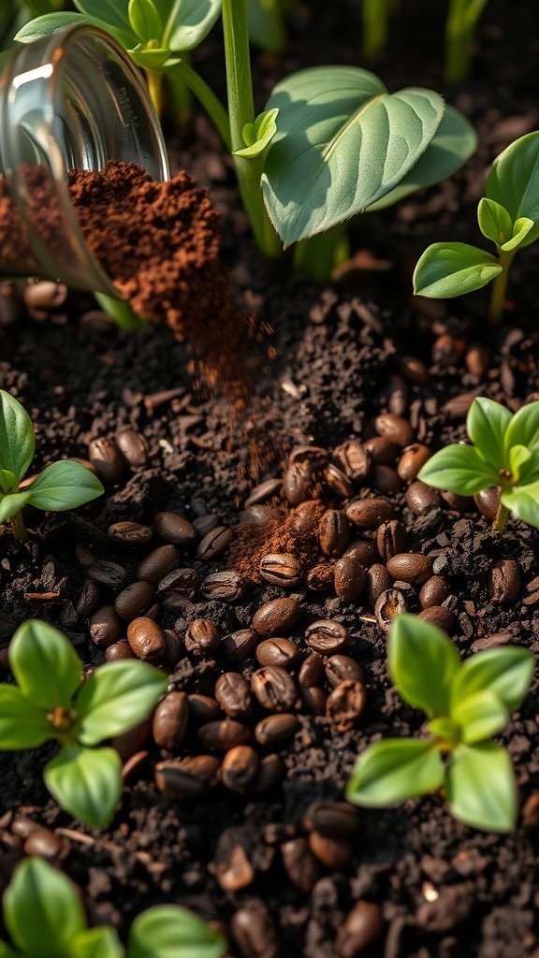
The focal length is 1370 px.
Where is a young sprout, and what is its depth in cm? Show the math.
Position in the image: (448, 728)
Opposite edges: (452, 642), (454, 814)
Size in pixels = sqrt((454 - 452)^2 + (814 - 642)^2) = 172 px
True size: about 4.0 cm
Distance from the camera = focal length * true size / size in pixels = 1370 * 4.0 / 172 = 31.9 cm
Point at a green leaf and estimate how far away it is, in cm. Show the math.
Position in the image: (341, 147)
Opposite edges: (268, 210), (423, 89)
Size in pixels = sqrt((423 - 268)^2 + (210 - 89)^2) = 197 px
True size: about 5.7 cm
Distance from the camera = focal length * true size / size in pixels = 1370 * 5.7 / 197 = 39.6 cm
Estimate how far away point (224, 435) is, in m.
0.419
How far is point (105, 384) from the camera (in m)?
0.437
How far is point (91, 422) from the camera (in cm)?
43.0
